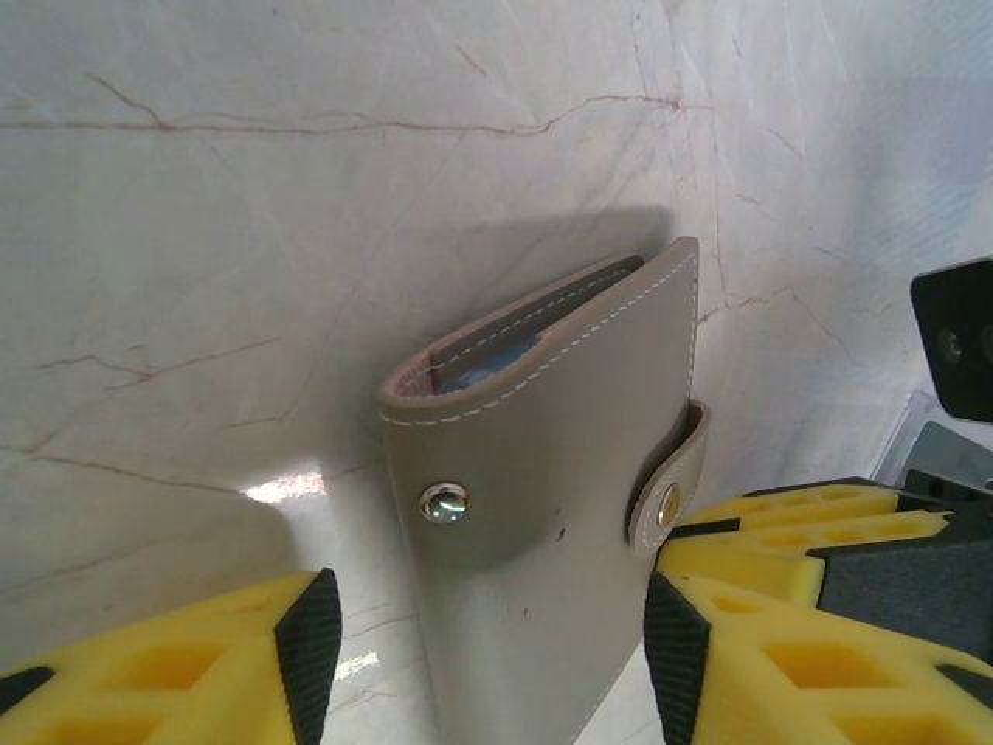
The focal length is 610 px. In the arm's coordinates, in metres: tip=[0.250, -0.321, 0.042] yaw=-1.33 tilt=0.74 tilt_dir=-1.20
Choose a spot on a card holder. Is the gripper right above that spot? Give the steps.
Card holder: pixel (543, 514)
Going straight down, the gripper lands at: (477, 593)
Offset right in the image ≈ 0.015 m
Offset up in the image ≈ 0.009 m
Image right, in the arm's axes = (cos(yaw), sin(yaw)) = (cos(-1.33), sin(-1.33)) = (0.238, -0.971)
Image up, in the arm's axes = (-sin(yaw), cos(yaw)) = (0.971, 0.238)
Move = offset right × image right + offset up × image up = 0.015 × (0.238, -0.971) + 0.009 × (0.971, 0.238) = (0.012, -0.012) m
Target = tip + move = (0.250, -0.321) + (0.012, -0.012) = (0.262, -0.333) m
Length of the move = √(0.012² + (-0.012)²) = 0.017 m
Lined up (within 0.02 m)? 0.017 < 0.02, so yes
